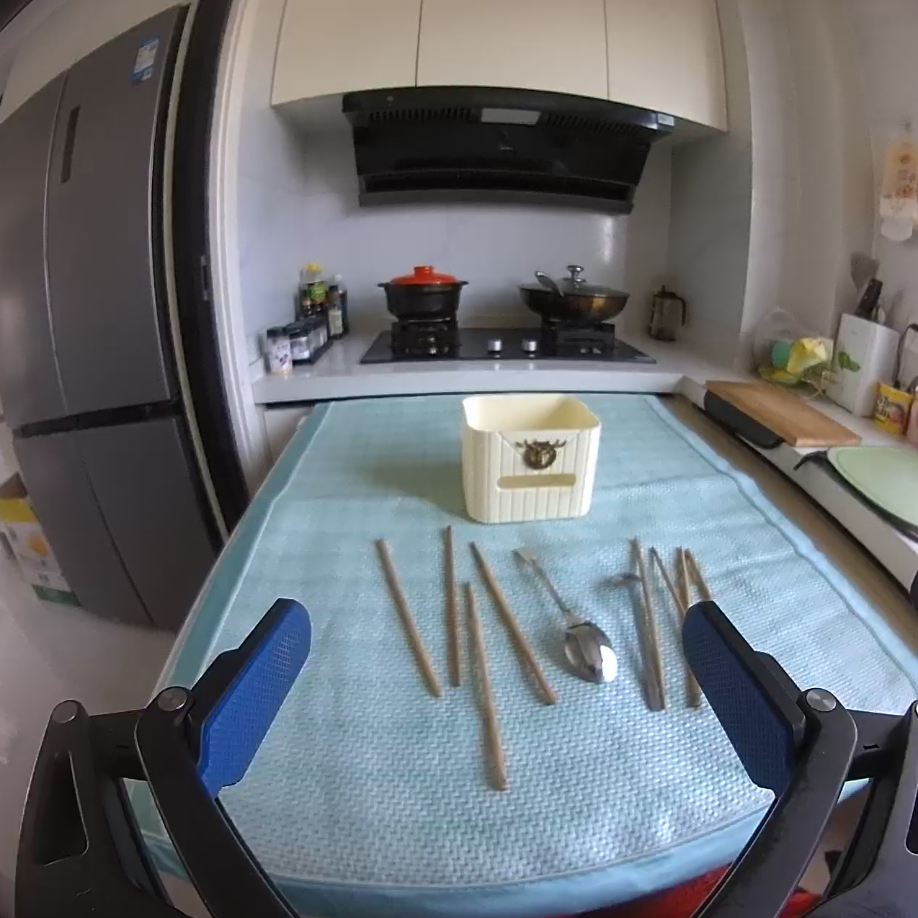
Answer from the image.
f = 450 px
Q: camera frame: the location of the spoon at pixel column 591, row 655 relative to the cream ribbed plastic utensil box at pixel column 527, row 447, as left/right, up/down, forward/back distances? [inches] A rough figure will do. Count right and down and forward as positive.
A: [2, 7, -6]
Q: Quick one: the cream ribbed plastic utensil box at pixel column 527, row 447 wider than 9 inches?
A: no
